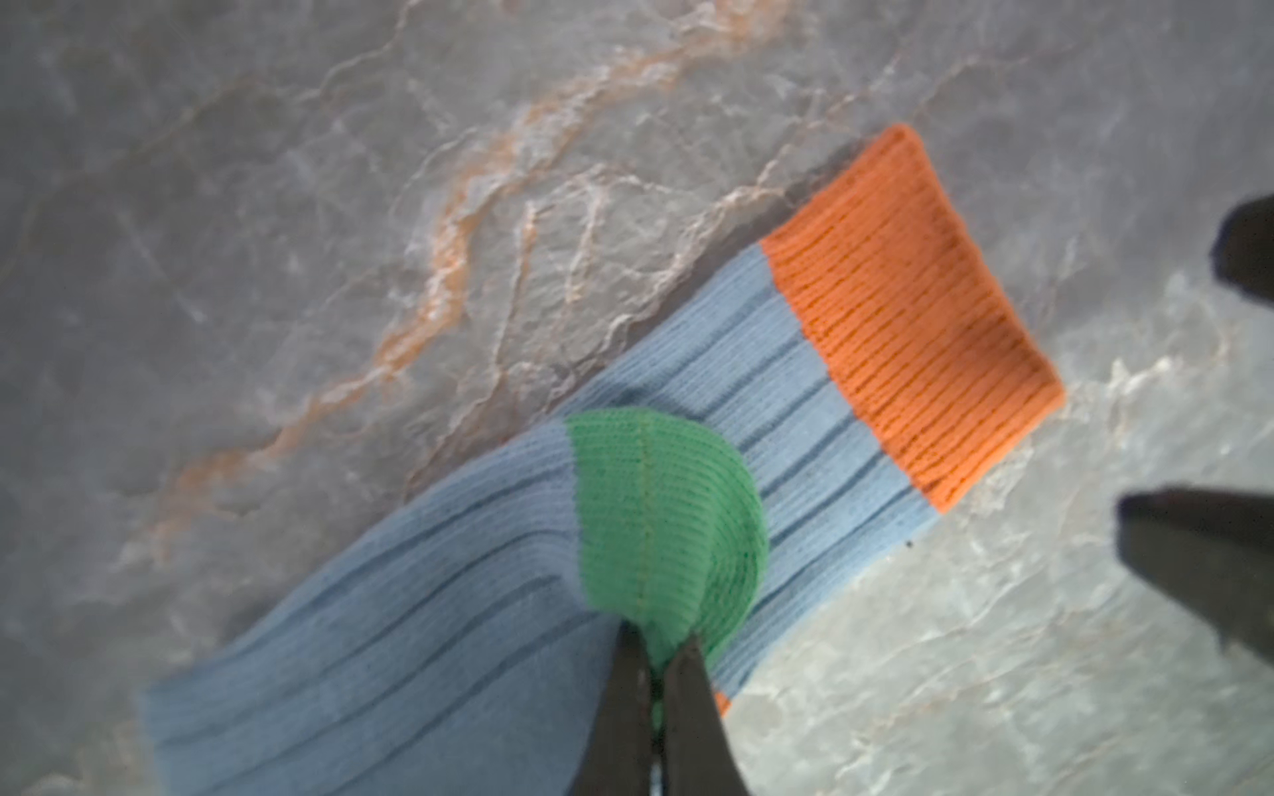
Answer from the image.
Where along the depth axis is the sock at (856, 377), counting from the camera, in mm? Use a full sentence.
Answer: Measured from the camera, the sock at (856, 377) is 100 mm away.
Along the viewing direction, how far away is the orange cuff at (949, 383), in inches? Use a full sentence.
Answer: The estimated depth of the orange cuff at (949, 383) from the camera is 4.0 in.
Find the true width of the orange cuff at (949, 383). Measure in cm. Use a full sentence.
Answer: A gripper closing on the orange cuff at (949, 383) needs an opening of about 4.3 cm.
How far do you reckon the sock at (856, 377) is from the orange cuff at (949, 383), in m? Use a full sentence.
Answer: Taking depth into account, the sock at (856, 377) and the orange cuff at (949, 383) are 0.023 m apart.
